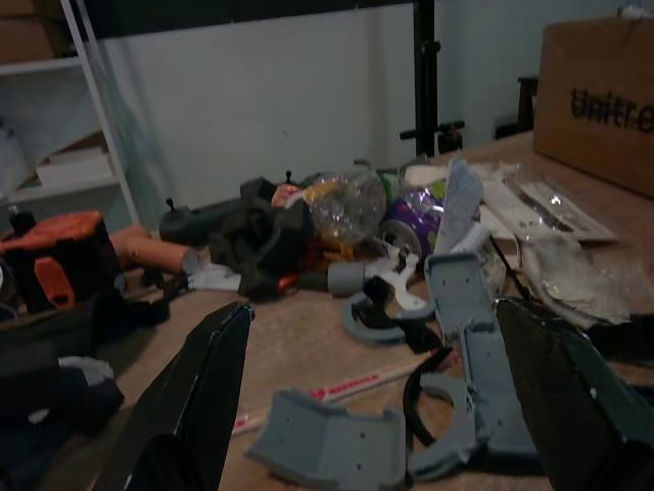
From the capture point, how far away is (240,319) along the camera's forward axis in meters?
0.098

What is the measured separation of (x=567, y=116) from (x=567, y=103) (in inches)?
0.64

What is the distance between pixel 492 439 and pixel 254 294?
21.7 cm

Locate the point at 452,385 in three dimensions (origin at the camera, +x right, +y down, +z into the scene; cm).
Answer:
(7.2, 8.3, 24.2)

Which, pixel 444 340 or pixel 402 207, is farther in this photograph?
pixel 402 207

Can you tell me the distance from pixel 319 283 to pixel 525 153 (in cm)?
47.1

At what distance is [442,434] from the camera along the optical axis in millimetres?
227

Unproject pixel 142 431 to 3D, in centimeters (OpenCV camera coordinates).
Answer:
(-2.9, 2.9, 6.3)

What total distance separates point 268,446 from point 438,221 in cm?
23.2

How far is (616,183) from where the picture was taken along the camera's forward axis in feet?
1.627

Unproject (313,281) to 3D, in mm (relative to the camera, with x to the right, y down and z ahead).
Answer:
(-15, 32, 367)

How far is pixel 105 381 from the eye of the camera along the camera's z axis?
242 mm

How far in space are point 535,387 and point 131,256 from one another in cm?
42.8

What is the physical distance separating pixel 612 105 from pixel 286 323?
1.511ft

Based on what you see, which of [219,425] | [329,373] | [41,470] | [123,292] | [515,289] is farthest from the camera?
[123,292]

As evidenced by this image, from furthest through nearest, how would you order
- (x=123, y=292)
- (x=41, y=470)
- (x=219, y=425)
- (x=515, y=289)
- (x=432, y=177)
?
1. (x=432, y=177)
2. (x=123, y=292)
3. (x=515, y=289)
4. (x=41, y=470)
5. (x=219, y=425)

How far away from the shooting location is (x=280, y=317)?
1.113 feet

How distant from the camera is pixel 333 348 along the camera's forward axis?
298mm

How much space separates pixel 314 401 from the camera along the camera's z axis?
0.240 m

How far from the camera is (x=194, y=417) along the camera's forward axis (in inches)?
2.67

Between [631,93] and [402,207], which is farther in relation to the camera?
[631,93]

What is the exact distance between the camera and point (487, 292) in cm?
32.0
